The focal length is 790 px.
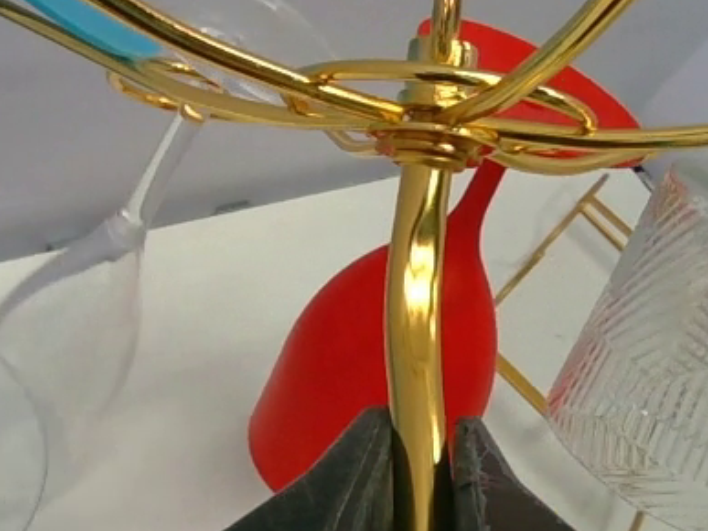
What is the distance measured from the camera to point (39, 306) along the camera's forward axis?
0.41 metres

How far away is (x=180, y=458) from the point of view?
0.40 meters

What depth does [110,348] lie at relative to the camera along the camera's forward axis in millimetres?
414

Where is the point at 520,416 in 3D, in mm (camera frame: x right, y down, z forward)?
(113, 102, 520)

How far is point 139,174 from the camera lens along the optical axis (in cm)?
44.1

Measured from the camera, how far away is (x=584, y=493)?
50.4cm

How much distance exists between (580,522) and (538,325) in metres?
0.16

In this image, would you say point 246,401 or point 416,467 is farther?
point 246,401

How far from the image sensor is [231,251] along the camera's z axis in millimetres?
489

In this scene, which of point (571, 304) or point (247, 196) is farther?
point (571, 304)

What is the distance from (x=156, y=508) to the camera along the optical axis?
37.4cm

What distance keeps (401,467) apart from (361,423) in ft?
0.05

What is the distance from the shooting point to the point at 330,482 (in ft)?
0.34

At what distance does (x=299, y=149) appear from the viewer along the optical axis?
1.718 feet

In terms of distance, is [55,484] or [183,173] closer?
[55,484]

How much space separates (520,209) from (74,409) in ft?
1.33

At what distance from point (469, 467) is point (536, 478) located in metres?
0.42

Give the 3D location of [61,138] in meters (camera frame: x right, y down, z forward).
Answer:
(-0.130, -0.056, 0.382)

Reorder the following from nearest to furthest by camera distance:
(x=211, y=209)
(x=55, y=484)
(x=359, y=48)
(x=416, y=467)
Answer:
(x=416, y=467) < (x=55, y=484) < (x=359, y=48) < (x=211, y=209)

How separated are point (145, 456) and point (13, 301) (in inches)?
3.92

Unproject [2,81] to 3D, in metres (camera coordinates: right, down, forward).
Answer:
(-0.135, -0.071, 0.334)

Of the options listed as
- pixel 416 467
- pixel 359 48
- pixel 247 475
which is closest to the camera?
pixel 416 467

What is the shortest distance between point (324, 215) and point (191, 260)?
11.0 cm
